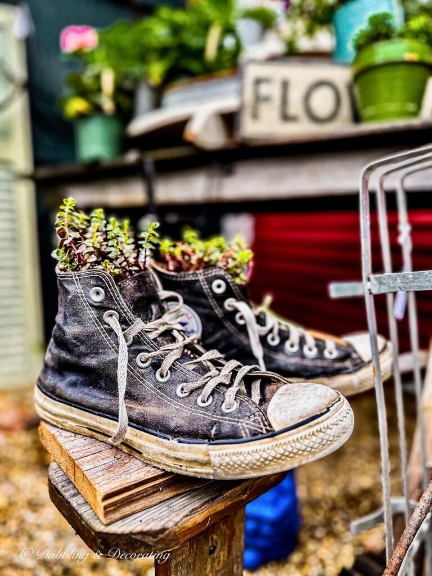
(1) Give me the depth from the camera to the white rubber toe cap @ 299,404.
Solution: 20.4 inches or so.
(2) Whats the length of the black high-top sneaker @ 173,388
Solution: Approximately 10.6 inches.
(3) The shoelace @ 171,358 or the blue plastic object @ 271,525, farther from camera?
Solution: The blue plastic object sits farther back.
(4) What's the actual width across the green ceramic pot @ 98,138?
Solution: My estimate is 5.1 inches.
